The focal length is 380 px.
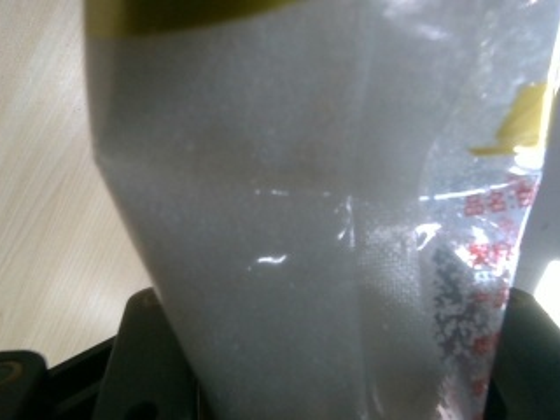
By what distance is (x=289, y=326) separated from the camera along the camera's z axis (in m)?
0.061

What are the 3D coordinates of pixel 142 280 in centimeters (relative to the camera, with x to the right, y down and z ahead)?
(-17.5, 9.0, 48.1)

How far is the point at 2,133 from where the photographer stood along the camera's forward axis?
0.195 metres

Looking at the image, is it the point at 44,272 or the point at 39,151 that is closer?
the point at 39,151

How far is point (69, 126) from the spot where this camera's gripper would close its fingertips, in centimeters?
19.9

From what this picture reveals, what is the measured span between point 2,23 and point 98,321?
1.072 feet

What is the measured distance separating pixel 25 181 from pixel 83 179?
5.3 centimetres

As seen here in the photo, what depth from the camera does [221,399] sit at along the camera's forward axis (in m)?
0.061

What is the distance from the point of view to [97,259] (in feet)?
1.143

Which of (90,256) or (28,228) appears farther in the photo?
(90,256)

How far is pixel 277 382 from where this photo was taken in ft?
0.199

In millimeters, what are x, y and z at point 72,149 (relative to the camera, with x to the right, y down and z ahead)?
(-139, -40, 252)

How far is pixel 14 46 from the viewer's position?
7.06 inches

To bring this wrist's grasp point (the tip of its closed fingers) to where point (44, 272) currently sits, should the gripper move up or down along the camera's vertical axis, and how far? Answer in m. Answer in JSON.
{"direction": "down", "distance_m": 0.040}

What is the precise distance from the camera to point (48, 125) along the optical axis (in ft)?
0.726

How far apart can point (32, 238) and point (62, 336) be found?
0.479 feet

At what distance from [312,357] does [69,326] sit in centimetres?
37.1

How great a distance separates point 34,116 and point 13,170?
0.033 metres

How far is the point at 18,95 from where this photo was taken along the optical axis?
0.193 meters

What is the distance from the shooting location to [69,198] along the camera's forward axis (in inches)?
10.65

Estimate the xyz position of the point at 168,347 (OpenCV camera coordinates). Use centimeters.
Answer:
(-1.9, 2.3, 6.4)

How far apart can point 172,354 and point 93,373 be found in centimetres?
1.8

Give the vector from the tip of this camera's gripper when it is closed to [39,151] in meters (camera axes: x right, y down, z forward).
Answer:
(-0.151, -0.042, 0.111)
